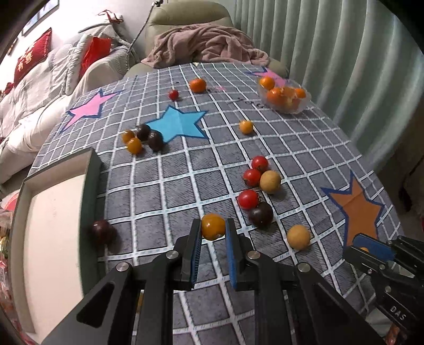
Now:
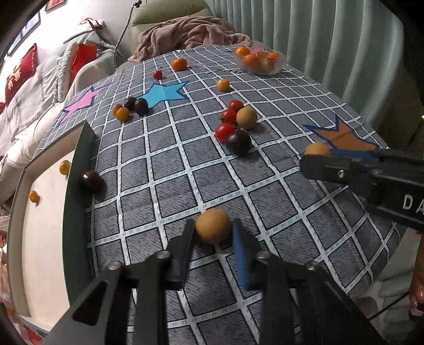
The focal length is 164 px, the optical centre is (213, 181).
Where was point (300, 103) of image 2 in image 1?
[320, 156]
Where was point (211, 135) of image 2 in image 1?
[233, 198]
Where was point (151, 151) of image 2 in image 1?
[168, 207]
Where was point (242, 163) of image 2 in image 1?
[261, 235]
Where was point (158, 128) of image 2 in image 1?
[175, 176]
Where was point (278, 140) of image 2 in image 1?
[296, 209]
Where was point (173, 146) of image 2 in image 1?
[192, 205]
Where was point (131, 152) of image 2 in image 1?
[146, 203]
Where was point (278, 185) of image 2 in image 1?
[289, 262]
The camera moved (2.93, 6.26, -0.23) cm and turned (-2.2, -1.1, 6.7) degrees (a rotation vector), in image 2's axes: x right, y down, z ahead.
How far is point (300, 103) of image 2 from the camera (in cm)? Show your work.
Match in image 1: (320, 156)
Lens distortion: too large to triangulate
Depth ≈ 22.7 cm
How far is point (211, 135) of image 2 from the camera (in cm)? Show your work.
Match in image 1: (233, 198)
Lens distortion: small
With the camera's turn undone = (233, 198) rotated by (2.2, 1.1, -6.7) degrees = (238, 189)
Disparity in y = 189 - 135 = 54 px
Pixels from centre = 189 - 181 = 8 px
Depth = (focal length × move down - pixels from centre × move ahead) / disparity = (164 × 6.26 - 8 × (-0.23)) / 54 = (1026.64 - (-1.84)) / 54 = 1028.48 / 54 = 19.0 cm
